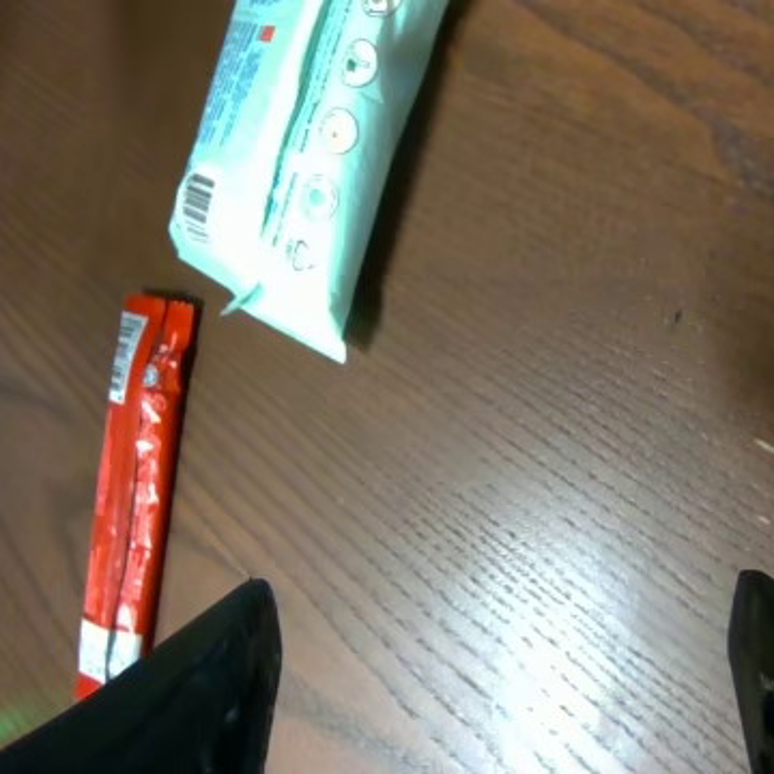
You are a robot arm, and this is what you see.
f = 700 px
whats the distance to the green packet at (323, 56) from the gripper fingers
Give it in millimetres.
175
how far ahead along the gripper direction is the barcode at (134, 323)
Give it in millimetres.
167
State whether the barcode at (134, 323) appears left or right of the gripper.
left
